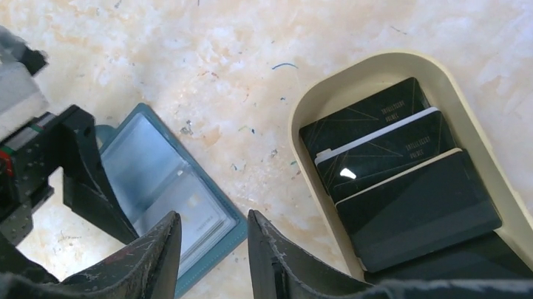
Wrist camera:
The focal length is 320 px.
(1) If the photo is revealed on screen with a downward wipe, which of the dark card at x=419, y=141 or the black card at x=426, y=210 shows up first?
Solution: the dark card
(2) As the wrist camera sees it, which direction, left or right, brings the gripper toward contact with the black card at x=426, y=210?
Solution: right
